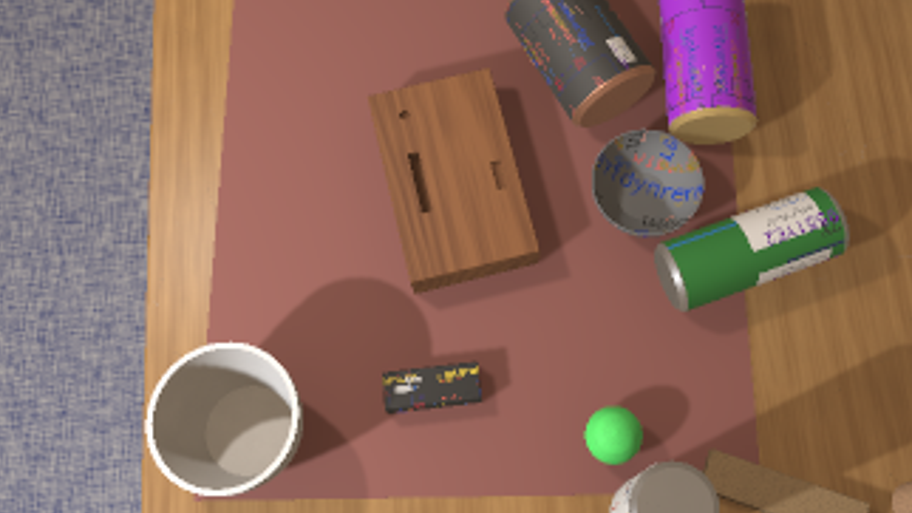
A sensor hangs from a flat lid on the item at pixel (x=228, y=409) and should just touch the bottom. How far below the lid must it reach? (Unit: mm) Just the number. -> 75
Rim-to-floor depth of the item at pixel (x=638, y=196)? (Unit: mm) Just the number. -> 32
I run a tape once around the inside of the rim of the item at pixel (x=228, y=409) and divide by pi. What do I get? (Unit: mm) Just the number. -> 90
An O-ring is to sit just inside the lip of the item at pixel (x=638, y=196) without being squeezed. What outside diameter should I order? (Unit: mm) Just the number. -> 81
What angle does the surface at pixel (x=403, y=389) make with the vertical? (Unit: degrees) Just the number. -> 90
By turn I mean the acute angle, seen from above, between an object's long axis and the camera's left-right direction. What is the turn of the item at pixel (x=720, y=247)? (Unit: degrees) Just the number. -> 19
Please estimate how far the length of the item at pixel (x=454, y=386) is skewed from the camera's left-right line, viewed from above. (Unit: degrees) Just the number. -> 6
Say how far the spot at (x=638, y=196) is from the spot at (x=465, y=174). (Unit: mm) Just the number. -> 136
